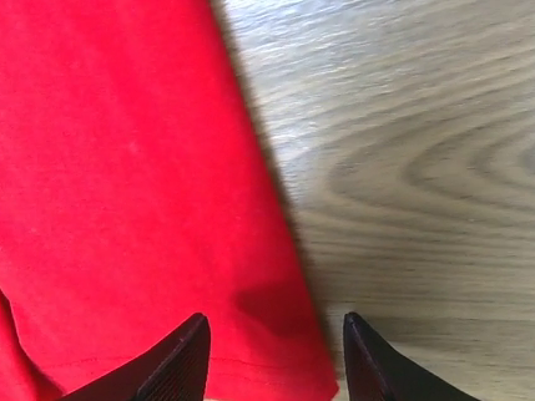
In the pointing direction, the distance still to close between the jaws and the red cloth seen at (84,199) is 35 mm.
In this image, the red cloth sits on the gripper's left.
